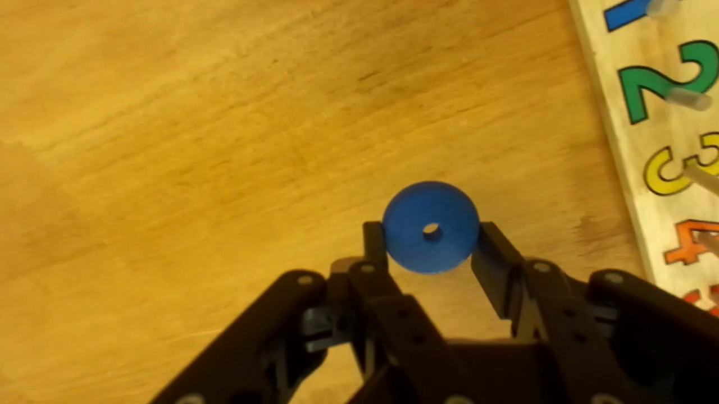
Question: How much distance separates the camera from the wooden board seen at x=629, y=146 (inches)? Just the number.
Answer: 8.2

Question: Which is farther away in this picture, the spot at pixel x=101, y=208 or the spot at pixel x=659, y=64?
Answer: spot at pixel x=101, y=208

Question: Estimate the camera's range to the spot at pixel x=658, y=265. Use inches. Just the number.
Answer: 9.2

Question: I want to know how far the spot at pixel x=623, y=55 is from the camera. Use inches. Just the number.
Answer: 7.6

